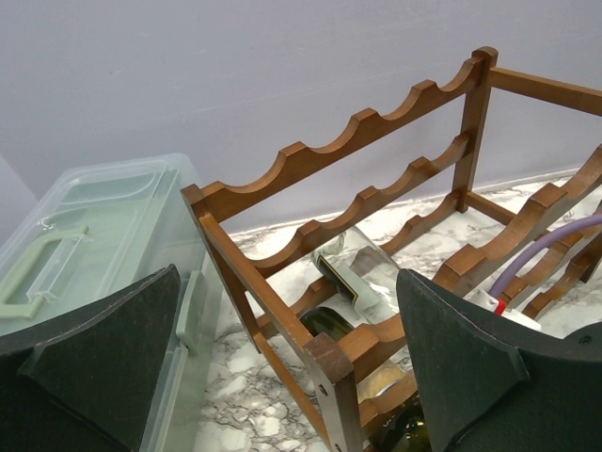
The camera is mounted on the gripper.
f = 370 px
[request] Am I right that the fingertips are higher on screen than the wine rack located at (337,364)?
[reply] Yes.
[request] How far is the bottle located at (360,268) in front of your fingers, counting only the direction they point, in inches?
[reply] 7.6 in.
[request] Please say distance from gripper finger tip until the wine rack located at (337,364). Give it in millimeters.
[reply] 73 mm.
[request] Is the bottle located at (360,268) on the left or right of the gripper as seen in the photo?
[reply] Right.
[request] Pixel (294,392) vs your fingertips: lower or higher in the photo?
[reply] Lower.
